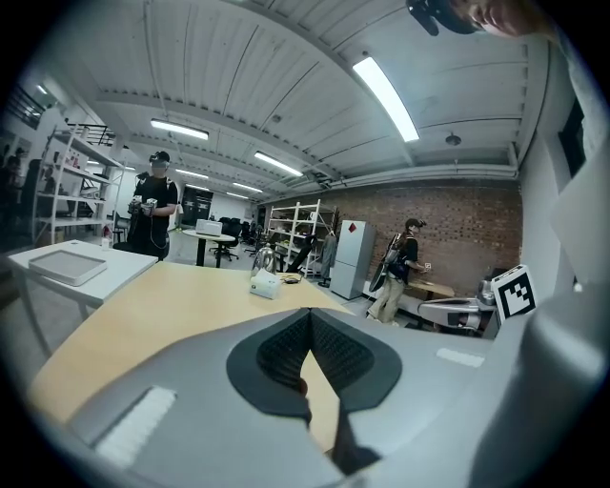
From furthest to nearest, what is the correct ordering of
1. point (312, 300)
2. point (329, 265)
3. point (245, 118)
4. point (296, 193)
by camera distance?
1. point (296, 193)
2. point (329, 265)
3. point (245, 118)
4. point (312, 300)

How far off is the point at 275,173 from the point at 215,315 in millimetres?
4693

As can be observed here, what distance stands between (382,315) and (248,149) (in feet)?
14.09

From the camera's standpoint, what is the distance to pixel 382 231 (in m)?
2.75

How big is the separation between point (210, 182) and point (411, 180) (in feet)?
20.07

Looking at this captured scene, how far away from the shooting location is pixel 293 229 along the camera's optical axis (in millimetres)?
4155

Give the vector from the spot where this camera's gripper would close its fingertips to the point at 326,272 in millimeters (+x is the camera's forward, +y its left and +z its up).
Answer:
(2968, -416, -651)

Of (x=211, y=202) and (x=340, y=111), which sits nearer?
(x=340, y=111)

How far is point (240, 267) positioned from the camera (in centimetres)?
323.0

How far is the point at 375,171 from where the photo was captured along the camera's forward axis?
9.898ft

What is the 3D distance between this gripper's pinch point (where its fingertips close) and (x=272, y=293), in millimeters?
586

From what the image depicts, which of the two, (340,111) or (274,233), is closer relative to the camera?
(340,111)

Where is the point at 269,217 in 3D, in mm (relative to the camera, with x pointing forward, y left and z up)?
(5206, 1404, 828)

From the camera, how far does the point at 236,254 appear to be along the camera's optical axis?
13.558 ft

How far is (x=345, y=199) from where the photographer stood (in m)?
3.58

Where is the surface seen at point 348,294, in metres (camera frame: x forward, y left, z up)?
(2.500, -0.761, -0.999)

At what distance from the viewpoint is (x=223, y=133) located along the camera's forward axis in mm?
2362

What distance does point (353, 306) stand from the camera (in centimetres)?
228.5

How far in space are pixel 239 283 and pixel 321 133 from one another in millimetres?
2632

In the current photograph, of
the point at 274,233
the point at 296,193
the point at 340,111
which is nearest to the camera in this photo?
the point at 340,111

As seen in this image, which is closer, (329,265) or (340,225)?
(329,265)

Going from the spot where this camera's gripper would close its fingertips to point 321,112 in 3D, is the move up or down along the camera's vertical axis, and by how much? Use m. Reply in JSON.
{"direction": "up", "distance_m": 1.911}

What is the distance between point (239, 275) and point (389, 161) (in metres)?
3.24

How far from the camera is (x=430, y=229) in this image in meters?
2.06

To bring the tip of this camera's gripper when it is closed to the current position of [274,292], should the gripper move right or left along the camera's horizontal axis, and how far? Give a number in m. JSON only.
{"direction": "left", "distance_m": 0.159}

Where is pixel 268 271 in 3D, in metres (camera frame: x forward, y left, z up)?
(0.772, 0.215, -0.174)

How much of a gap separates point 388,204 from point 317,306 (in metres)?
2.83
